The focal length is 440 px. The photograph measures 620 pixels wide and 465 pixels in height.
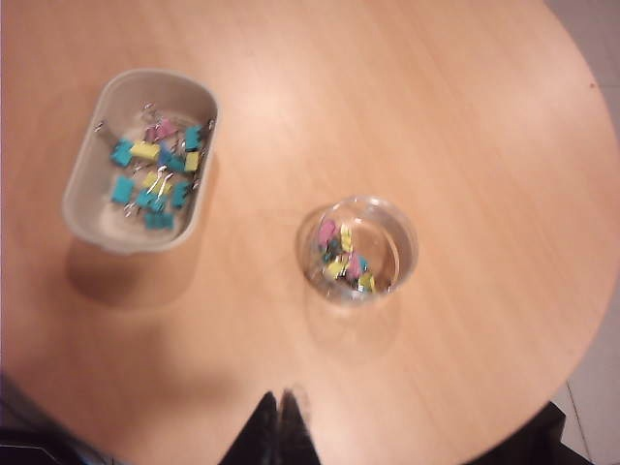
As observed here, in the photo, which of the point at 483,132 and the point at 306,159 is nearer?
the point at 306,159

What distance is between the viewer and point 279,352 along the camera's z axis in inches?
16.72

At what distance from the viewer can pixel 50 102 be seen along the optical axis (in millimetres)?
464

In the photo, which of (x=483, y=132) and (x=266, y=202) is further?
(x=483, y=132)

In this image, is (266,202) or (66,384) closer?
(66,384)

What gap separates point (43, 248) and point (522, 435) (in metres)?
0.680

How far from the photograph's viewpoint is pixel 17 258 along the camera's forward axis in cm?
41.1

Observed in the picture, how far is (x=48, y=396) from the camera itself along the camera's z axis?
1.248 ft

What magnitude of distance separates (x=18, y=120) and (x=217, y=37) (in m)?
0.232

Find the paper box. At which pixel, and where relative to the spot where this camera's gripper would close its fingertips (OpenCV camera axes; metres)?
[81,208], offset (-0.203, -0.057, 0.306)

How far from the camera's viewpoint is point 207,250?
0.444 meters

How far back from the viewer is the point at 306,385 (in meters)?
0.419

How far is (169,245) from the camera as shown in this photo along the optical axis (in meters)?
0.388

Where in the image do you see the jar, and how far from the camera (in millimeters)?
(356, 249), 470 millimeters

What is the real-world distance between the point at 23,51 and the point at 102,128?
0.157m

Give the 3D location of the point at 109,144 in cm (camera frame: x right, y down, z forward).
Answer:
(-20.4, -8.5, 43.8)

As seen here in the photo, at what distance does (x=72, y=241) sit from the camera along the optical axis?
42.4cm

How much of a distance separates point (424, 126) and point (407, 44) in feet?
0.390

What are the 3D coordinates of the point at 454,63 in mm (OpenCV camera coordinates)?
(180, -216, 571)
